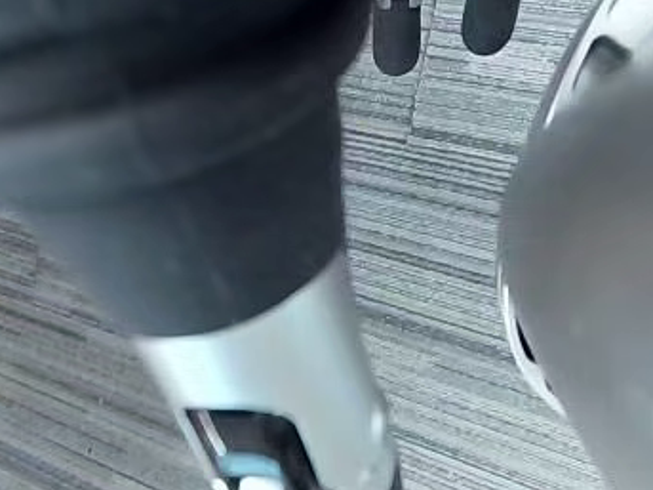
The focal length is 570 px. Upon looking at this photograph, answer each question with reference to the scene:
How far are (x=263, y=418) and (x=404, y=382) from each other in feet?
1.91

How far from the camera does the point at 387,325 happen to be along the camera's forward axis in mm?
622

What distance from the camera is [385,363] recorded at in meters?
0.63

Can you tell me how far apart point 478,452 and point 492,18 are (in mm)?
529

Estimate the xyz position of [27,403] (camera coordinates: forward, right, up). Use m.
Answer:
(0.828, -0.423, -0.222)

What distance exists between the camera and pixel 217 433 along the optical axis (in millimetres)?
65

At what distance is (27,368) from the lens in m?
0.82

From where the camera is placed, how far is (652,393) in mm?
110

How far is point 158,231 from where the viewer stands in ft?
0.16

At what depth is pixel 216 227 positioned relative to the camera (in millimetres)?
51

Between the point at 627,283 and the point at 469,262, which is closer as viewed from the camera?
the point at 627,283

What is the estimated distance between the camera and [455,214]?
22.68 inches

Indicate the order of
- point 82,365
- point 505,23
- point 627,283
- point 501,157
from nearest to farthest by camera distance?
point 627,283
point 505,23
point 501,157
point 82,365

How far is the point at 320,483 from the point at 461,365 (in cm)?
55.8

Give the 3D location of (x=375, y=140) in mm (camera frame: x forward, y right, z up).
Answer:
(591, 50, 109)

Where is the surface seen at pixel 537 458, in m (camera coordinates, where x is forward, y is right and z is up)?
(0.593, 0.205, -0.206)

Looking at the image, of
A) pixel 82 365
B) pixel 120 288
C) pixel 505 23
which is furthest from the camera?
pixel 82 365

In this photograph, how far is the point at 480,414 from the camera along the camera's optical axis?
60.5 centimetres

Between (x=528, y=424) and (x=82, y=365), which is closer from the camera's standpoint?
(x=528, y=424)

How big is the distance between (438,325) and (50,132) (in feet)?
1.91

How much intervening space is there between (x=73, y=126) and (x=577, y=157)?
0.398ft

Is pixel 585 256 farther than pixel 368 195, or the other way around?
pixel 368 195

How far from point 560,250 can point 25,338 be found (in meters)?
0.84
